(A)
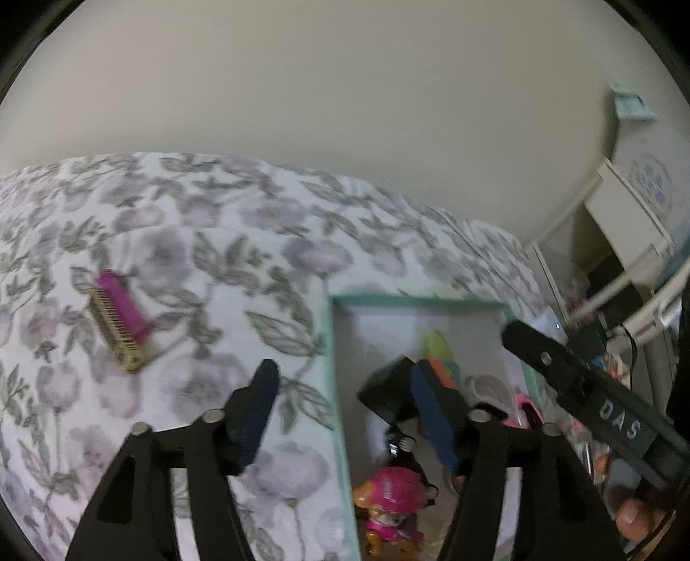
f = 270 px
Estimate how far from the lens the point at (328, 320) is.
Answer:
about 7.8 in
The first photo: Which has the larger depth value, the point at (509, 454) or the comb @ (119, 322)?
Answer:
the comb @ (119, 322)
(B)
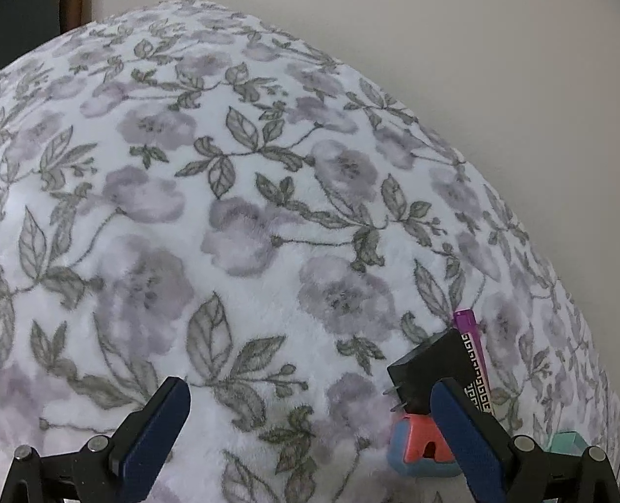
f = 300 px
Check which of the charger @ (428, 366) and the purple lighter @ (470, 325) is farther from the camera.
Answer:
the purple lighter
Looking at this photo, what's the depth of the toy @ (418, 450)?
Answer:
about 5.7 in
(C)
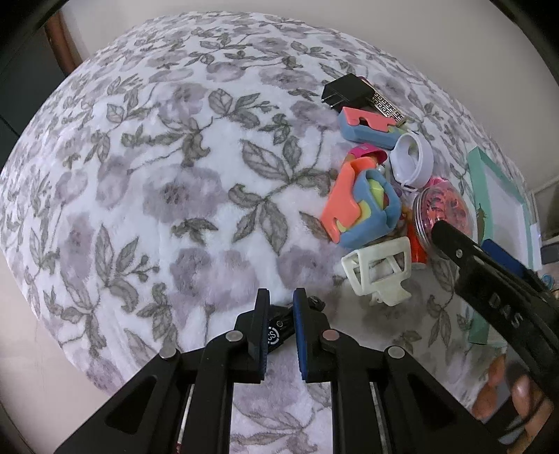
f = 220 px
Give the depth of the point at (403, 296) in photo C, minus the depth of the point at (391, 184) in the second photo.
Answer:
-5.3 in
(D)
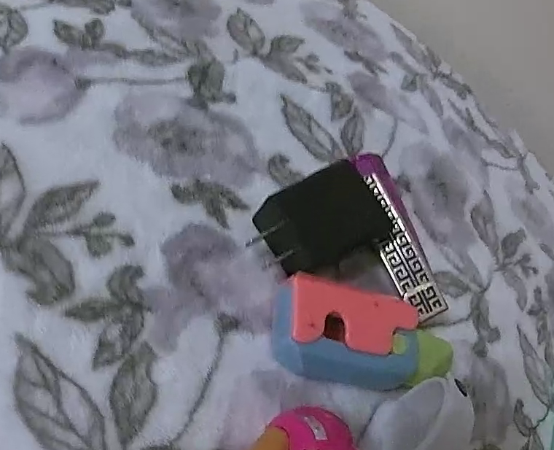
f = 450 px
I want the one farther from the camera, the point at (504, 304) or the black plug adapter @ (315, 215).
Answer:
the point at (504, 304)
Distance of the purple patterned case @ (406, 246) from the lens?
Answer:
about 8.8 in
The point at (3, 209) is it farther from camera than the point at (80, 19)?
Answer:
no
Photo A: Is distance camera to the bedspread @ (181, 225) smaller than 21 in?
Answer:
yes
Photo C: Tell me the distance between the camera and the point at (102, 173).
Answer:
about 6.3 in
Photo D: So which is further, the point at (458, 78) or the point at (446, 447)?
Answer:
the point at (458, 78)
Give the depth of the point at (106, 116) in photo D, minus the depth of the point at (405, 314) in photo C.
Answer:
1.7 in
